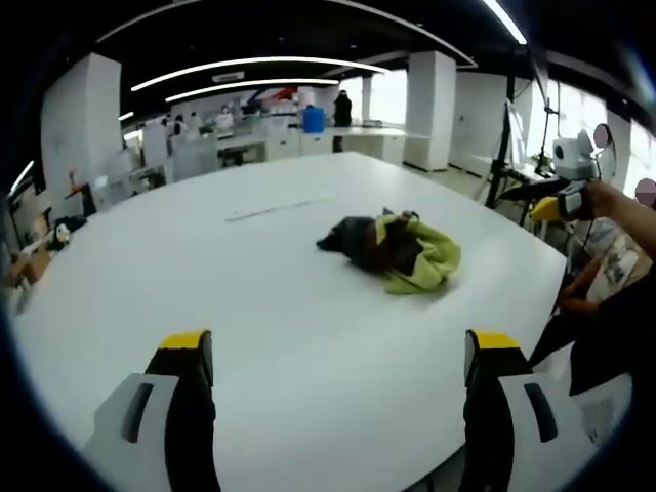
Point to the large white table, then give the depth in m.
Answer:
(204, 277), 0.312 m

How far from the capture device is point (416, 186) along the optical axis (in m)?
0.717

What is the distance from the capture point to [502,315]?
0.793 feet

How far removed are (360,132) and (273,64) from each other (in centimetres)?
433.7

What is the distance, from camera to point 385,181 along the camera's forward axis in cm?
73.8

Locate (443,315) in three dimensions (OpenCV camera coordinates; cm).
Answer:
(14.5, 10.1, 25.8)

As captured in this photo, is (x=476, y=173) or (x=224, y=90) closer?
(x=476, y=173)

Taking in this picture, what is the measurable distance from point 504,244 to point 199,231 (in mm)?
723

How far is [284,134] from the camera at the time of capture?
6.971 feet

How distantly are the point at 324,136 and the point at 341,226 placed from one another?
7.473ft

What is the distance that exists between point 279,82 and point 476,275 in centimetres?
731.5

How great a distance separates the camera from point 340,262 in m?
0.356

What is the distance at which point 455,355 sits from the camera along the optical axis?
0.667 feet

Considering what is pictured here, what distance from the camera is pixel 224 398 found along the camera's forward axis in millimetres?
158

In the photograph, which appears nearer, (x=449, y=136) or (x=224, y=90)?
(x=449, y=136)

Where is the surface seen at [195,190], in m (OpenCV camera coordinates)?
(-0.543, -0.195, 0.697)

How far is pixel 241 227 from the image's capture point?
45.3cm

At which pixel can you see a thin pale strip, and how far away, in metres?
(278, 208), 0.531 metres

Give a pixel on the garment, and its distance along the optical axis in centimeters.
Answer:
(396, 250), 30.5 centimeters

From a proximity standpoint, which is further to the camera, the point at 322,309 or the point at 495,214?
the point at 495,214
